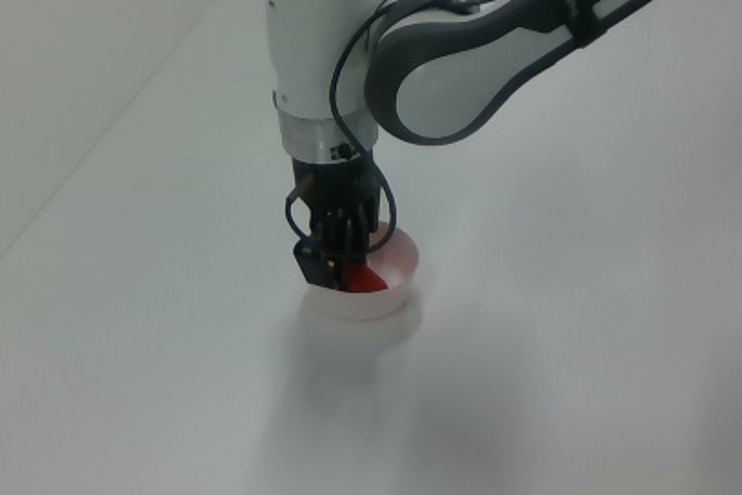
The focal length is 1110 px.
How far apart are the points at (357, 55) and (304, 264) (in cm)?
21.1
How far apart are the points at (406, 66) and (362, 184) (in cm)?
19.3
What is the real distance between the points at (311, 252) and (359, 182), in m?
0.075
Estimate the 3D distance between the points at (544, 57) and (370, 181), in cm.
22.8
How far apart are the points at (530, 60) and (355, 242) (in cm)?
32.5
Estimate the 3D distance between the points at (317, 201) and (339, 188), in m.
0.026
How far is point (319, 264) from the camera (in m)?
1.004
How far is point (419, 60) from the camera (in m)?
0.809
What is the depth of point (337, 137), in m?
0.942
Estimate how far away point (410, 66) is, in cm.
81.2
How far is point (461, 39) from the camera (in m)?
0.804
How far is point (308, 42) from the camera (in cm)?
89.0
